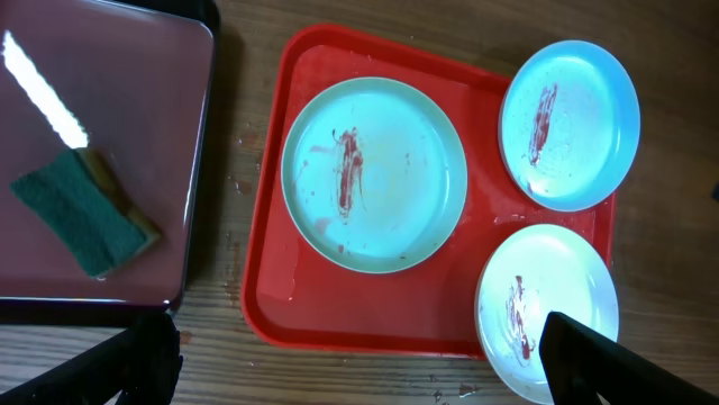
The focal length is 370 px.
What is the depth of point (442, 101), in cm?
38.6
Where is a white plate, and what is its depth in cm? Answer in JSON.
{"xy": [545, 276], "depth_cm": 41.6}
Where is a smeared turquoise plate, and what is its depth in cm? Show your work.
Location: (375, 163)
Endpoints: (374, 78), (374, 272)
Span in pixels = 272 - 78 = 194 px
True span: about 18.7 cm
Distance from the camera = focal length * true span / span in pixels = 370 * 18.7 / 194 = 35.7 cm
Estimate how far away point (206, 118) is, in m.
0.322
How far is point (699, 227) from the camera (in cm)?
49.0
